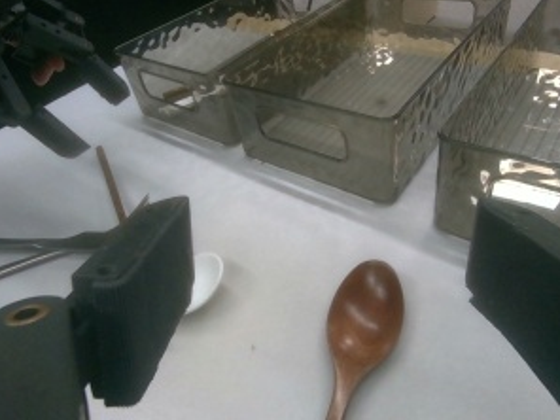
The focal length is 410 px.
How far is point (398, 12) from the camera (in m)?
0.473
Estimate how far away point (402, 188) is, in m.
0.309
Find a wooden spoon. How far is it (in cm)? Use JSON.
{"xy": [360, 328], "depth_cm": 22.2}
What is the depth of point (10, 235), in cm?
34.9
